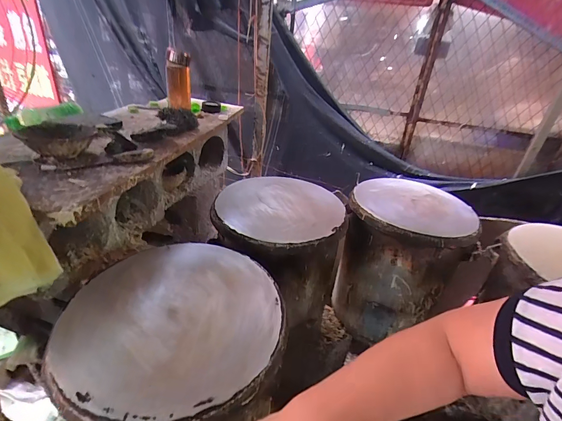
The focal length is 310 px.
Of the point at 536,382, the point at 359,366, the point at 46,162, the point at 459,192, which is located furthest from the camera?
the point at 459,192

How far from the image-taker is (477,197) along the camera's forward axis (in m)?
1.52

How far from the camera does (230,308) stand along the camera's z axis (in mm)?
577

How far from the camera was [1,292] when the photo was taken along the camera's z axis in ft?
1.53

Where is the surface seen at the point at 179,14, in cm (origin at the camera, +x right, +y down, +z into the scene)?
(-54.8, -105.7, 168.7)

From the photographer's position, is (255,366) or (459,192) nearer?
(255,366)

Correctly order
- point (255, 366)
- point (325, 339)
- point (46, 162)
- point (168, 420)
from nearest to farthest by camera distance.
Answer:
1. point (168, 420)
2. point (255, 366)
3. point (46, 162)
4. point (325, 339)

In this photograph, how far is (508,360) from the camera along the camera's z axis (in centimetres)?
26.0

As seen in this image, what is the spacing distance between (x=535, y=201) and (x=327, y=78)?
3.684 ft

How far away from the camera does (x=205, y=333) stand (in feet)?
1.71

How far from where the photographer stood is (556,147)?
1.49 meters

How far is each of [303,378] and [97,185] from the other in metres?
0.87

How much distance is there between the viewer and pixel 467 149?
160.6 centimetres

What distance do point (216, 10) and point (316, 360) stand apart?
5.208 feet

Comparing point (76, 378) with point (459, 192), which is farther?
point (459, 192)

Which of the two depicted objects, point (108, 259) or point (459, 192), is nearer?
point (108, 259)

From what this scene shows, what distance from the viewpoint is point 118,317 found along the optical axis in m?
0.53

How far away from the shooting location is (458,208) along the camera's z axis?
38.26 inches

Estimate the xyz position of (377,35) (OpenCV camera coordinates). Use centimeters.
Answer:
(46.6, -84.1, 150.9)

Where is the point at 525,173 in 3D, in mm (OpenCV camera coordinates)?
(1180, -178, 1511)

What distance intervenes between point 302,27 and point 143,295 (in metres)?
1.56

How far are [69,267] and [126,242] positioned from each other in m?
0.14

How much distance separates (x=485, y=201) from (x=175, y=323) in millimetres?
1532
